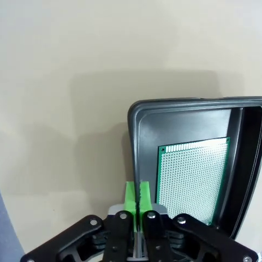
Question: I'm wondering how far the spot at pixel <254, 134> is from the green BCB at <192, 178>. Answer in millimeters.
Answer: 69

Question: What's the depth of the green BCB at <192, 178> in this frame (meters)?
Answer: 0.168

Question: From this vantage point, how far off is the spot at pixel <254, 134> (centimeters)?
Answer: 14.8

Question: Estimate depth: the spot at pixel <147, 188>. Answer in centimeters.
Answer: 13.5

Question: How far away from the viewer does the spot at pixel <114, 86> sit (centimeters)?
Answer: 14.8

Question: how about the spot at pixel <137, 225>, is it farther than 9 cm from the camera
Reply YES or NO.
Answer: YES.

